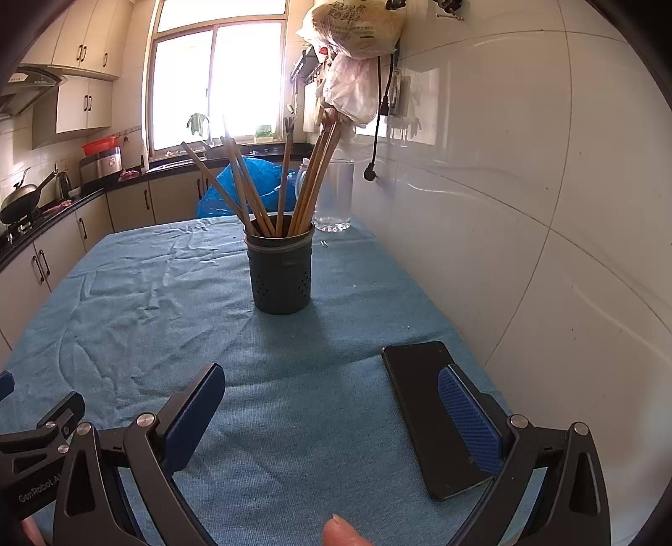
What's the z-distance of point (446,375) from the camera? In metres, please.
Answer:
Its depth is about 0.10 metres.
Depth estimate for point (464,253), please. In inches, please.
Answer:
Estimated at 16 inches.
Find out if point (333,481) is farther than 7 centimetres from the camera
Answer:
Yes.
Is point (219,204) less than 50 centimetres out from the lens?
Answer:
No.
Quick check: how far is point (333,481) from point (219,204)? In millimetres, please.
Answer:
Roughly 836 millimetres in a straight line.
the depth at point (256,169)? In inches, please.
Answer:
Somewhere near 31 inches.
